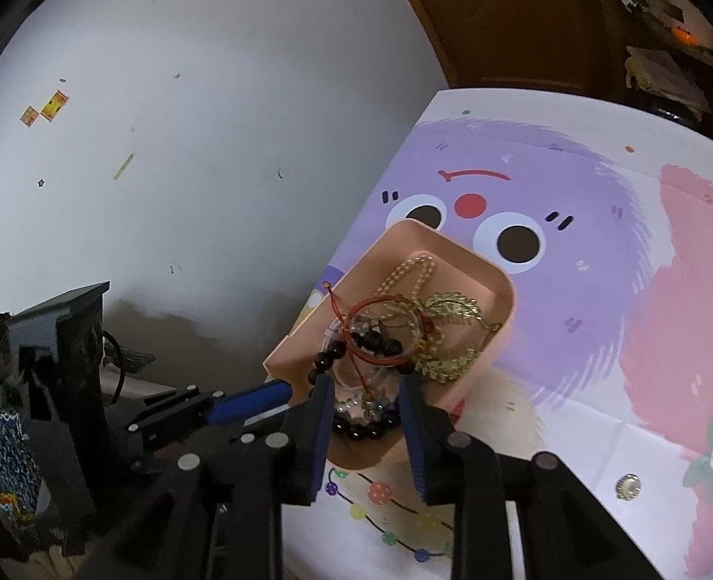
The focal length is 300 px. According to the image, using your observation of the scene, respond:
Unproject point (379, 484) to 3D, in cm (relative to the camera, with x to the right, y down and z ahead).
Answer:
(1.7, 15.0, 19.4)

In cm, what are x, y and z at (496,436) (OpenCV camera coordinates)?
(9.8, 10.2, 17.3)

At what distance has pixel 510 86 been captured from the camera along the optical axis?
3.541 ft

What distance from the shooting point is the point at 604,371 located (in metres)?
0.151

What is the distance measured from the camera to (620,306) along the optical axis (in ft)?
0.531

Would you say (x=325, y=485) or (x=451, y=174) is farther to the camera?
(x=451, y=174)

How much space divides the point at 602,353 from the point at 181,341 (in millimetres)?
803

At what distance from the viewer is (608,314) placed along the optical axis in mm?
165

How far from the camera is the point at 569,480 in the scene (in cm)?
5.0

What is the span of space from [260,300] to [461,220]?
0.674 meters

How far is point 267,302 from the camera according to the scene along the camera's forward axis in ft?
2.764

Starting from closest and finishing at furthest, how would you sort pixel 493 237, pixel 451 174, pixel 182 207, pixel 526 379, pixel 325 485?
pixel 526 379
pixel 325 485
pixel 493 237
pixel 451 174
pixel 182 207

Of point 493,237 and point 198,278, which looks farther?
point 198,278

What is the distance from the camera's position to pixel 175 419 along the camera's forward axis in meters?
0.143

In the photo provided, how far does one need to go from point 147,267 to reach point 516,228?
2.274ft

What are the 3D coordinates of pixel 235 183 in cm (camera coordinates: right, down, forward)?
(-30.2, -26.8, 66.7)

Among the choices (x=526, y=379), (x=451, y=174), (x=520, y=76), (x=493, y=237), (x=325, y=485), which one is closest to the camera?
(x=526, y=379)

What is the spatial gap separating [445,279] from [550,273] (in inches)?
3.63

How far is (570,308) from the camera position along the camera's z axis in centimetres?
18.4

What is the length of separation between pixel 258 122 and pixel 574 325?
78.4cm

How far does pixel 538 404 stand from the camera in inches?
6.61

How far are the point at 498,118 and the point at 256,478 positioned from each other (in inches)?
16.80

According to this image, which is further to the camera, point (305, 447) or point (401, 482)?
point (401, 482)
